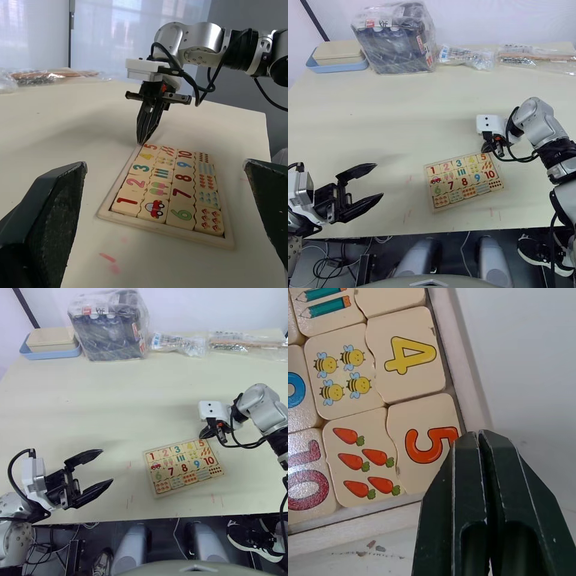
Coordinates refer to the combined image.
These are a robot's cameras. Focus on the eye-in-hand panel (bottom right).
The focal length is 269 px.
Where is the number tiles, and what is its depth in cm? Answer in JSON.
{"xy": [406, 352], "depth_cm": 11.0}
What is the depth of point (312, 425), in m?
0.109
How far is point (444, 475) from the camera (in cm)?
7.5
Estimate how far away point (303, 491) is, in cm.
10.8
